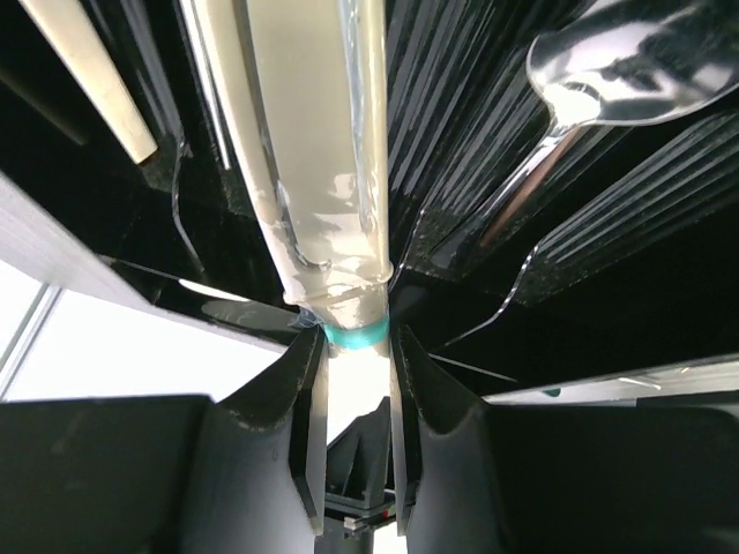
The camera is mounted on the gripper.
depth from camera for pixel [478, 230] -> 17.7 cm from the camera.
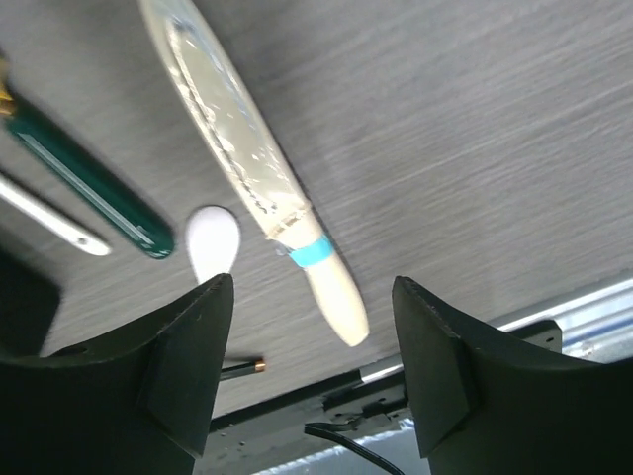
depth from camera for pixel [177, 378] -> 9.3 cm from the camera.
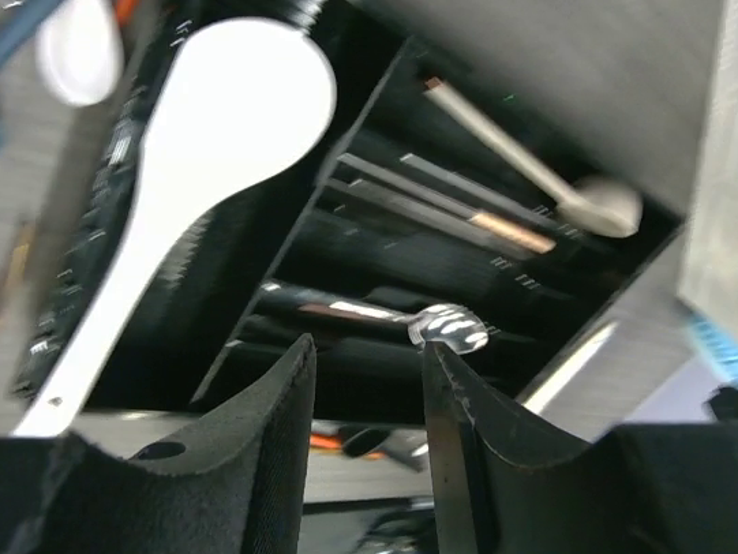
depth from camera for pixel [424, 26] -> 24.5 cm from the camera.
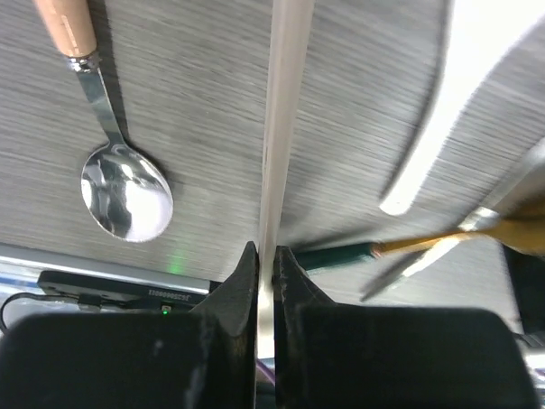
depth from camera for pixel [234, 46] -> 9.0 cm from the camera.
